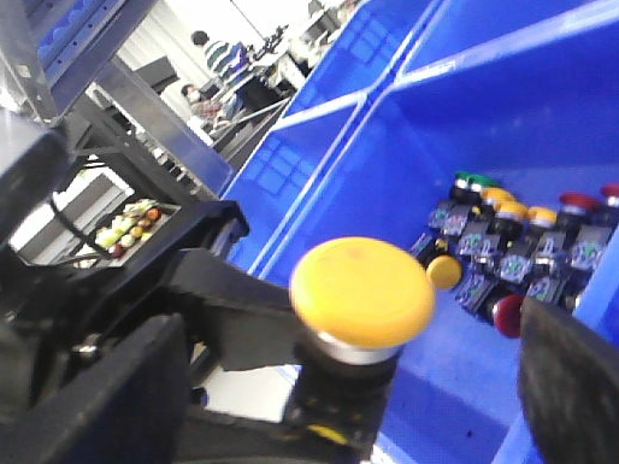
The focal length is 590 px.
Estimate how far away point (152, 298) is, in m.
0.21
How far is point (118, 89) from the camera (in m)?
1.03
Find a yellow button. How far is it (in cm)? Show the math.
Location: (359, 291)
Opposite edges: (295, 269), (431, 314)
Apparent size = sqrt((431 - 295)^2 + (314 - 269)^2) = 143 px
Physical size: about 3.9 cm
Depth = focal length * physical size / apparent size = 590 * 3.9 / 143 = 16.1 cm
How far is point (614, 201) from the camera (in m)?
0.48
